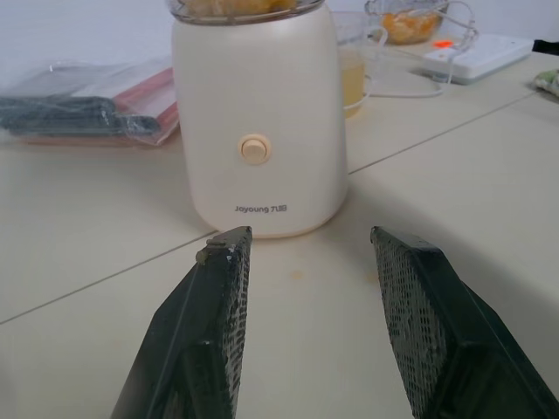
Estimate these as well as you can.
Report the depth value at the spot at (389, 248).
8.6 cm.
I'm trying to tell which is farther from the camera, the spot at (414, 388) or the spot at (112, 120).
The spot at (112, 120).
Which one is closer to the lens, the spot at (355, 97) or the spot at (270, 250), in this image?
The spot at (270, 250).
Checking: how far is the spot at (47, 309) from the spot at (414, 388)?
24.3 cm.
The spot at (227, 133) is how far from the camera?
23.8 cm.
